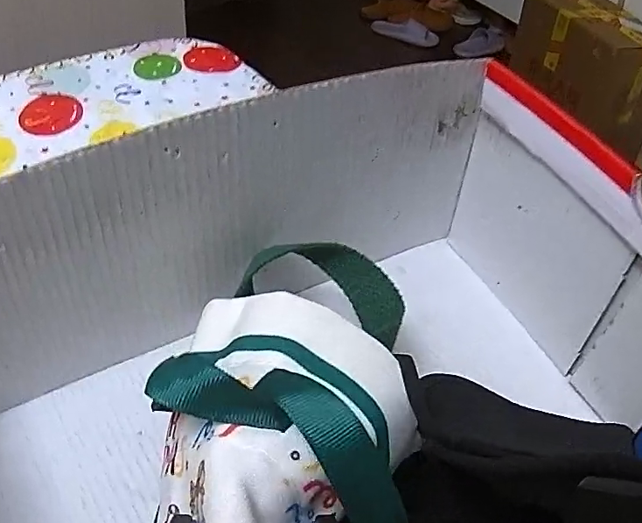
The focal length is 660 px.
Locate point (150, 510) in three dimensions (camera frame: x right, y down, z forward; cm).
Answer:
(-6.1, 8.8, 21.6)

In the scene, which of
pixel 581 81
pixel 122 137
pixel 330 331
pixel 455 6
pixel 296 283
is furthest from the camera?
pixel 455 6

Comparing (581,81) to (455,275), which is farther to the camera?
(581,81)

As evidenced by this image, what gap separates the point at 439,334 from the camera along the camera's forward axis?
286 mm

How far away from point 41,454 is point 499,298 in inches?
8.43

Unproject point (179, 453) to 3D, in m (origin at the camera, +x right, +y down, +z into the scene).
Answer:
(-0.035, 0.047, 0.155)

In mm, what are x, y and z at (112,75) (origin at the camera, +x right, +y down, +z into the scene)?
(-140, -133, 428)

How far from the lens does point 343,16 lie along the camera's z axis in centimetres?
220.4

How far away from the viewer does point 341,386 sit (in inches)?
6.31

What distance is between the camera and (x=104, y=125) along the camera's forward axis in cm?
38.4

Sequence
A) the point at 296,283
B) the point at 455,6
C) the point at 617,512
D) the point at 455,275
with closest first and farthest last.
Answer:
the point at 617,512 → the point at 296,283 → the point at 455,275 → the point at 455,6

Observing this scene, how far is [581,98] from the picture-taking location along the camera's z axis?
1.51 m

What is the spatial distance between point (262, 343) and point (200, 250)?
0.09 meters

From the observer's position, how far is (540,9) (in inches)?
59.29

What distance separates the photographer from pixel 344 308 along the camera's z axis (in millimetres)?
285

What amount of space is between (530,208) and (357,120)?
8.2cm

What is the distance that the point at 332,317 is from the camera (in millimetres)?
184

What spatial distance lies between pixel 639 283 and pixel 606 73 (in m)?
1.39

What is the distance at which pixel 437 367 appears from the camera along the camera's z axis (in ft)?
0.90

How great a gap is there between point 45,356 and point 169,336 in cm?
5.4

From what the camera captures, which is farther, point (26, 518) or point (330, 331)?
point (26, 518)

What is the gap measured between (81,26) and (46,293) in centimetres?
102.7

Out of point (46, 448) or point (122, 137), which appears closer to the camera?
point (122, 137)
